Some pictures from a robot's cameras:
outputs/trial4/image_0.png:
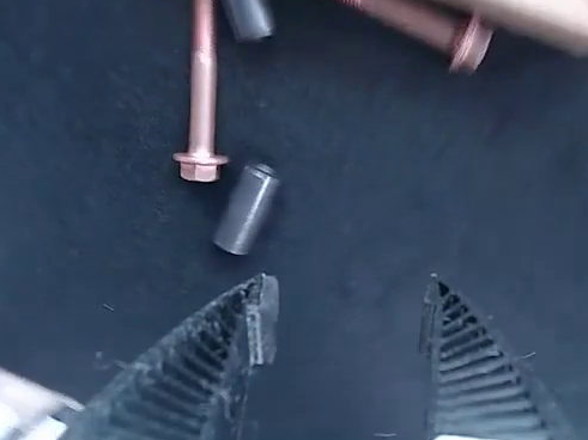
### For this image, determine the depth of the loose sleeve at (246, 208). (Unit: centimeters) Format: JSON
{"estimate_cm": 21.8}

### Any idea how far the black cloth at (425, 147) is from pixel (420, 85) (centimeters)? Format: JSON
{"estimate_cm": 2.5}

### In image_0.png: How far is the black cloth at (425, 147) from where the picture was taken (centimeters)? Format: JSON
{"estimate_cm": 22.0}

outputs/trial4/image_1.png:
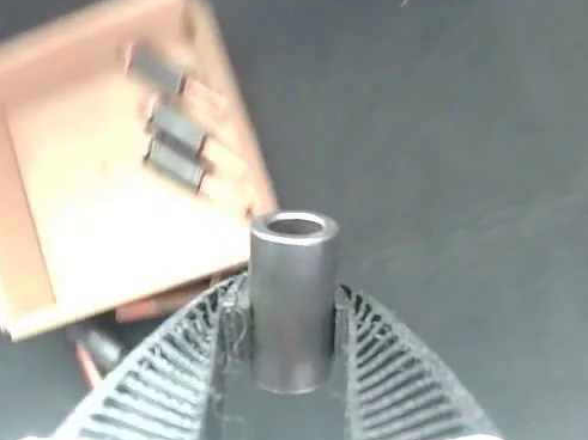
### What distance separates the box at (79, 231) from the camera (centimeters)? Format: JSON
{"estimate_cm": 33.5}

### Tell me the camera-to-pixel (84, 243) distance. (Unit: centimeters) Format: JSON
{"estimate_cm": 33.4}

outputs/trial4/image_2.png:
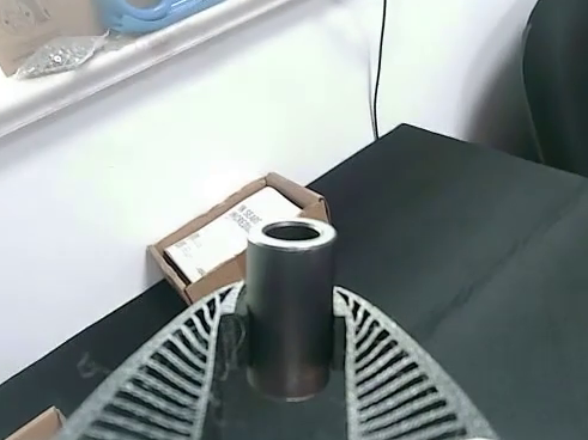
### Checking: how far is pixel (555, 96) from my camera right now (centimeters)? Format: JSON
{"estimate_cm": 74.8}

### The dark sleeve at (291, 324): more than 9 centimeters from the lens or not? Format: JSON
{"estimate": true}

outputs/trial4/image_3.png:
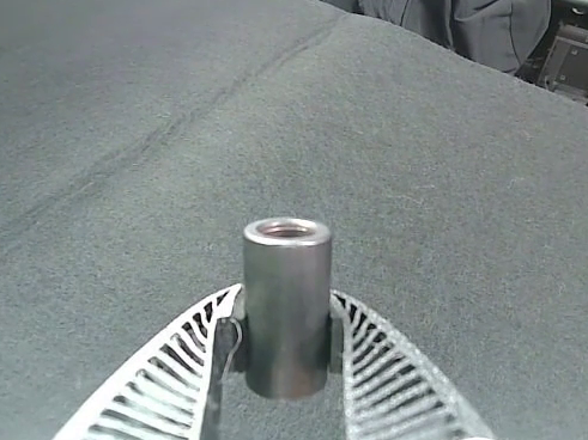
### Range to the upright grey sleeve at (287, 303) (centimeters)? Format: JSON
{"estimate_cm": 11.7}

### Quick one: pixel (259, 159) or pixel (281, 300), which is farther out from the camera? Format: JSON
{"estimate": "pixel (259, 159)"}

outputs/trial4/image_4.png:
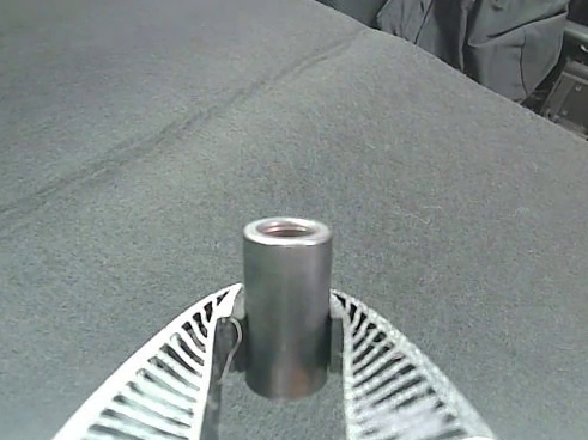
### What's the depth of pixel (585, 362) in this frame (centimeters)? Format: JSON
{"estimate_cm": 27.5}

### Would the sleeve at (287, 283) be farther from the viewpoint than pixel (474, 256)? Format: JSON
{"estimate": false}

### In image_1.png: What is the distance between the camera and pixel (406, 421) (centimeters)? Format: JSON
{"estimate_cm": 8.7}

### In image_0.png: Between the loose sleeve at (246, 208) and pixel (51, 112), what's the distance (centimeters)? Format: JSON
{"estimate_cm": 9.0}

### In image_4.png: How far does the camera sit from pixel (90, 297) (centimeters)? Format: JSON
{"estimate_cm": 25.7}

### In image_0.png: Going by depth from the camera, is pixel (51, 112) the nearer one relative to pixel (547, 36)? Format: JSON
{"estimate": false}

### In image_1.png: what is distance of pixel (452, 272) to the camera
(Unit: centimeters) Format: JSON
{"estimate_cm": 29.0}

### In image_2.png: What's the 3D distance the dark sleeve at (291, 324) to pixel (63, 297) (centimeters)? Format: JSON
{"estimate_cm": 57.1}

